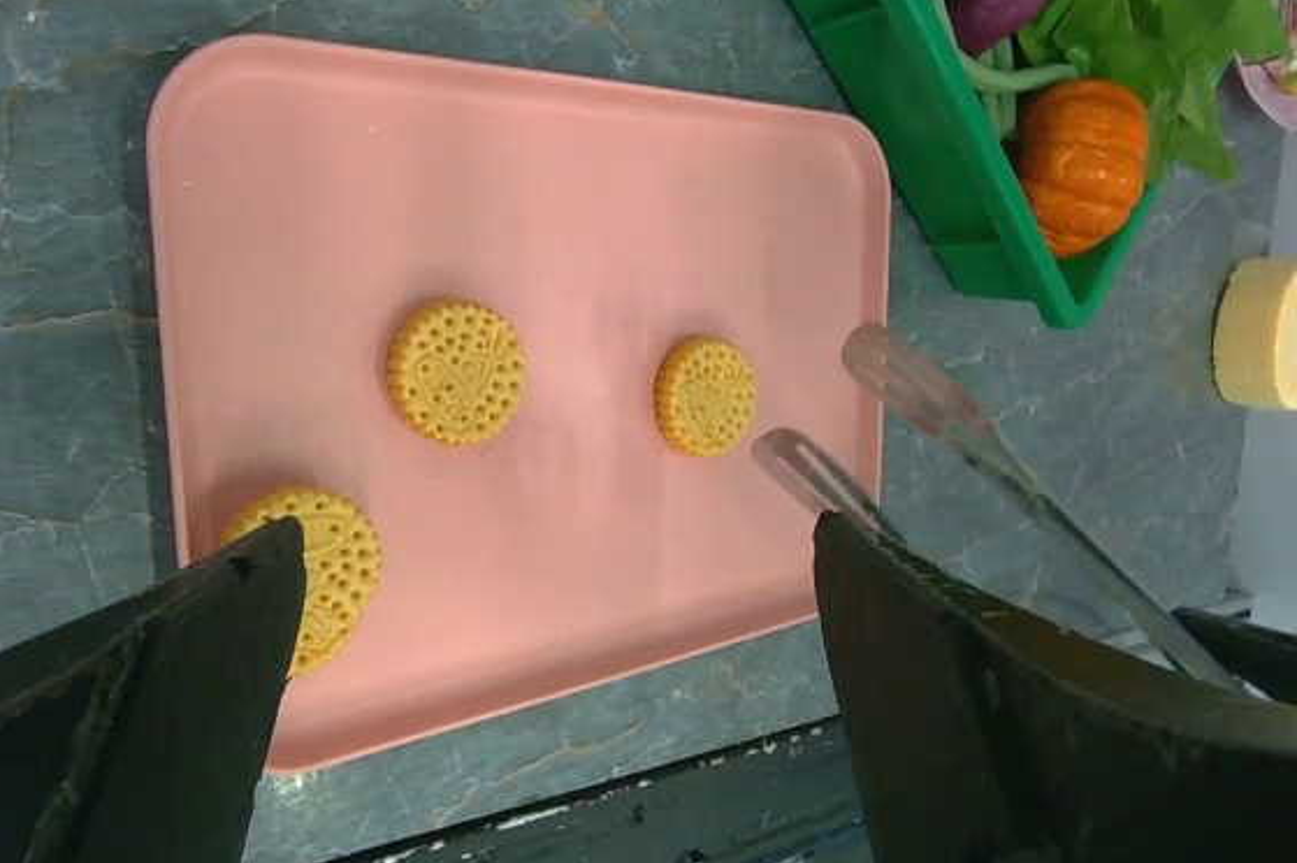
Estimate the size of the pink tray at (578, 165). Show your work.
Actual size ~ 22.2 cm
Edge pixels: (511, 68), (554, 698)
Size in the image = sqrt((554 - 511)**2 + (698 - 68)**2) = 631 px
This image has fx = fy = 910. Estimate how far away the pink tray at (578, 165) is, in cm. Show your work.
Depth = focal length * actual size / size in the image = 910 * 22.2 / 631 = 32.0 cm
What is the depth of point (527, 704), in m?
0.33
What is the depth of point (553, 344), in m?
0.33
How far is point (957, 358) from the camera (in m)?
0.47
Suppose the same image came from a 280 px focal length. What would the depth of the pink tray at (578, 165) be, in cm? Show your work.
Depth = focal length * actual size / size in the image = 280 * 22.2 / 631 = 9.9 cm
